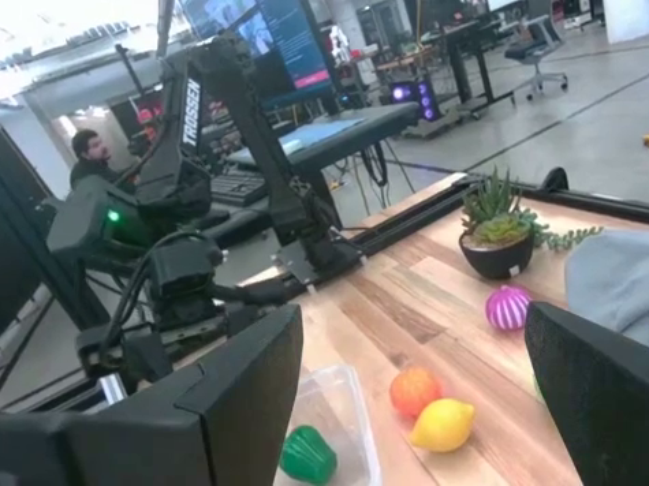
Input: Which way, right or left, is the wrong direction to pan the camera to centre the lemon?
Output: left
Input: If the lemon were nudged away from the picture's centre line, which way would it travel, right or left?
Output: right
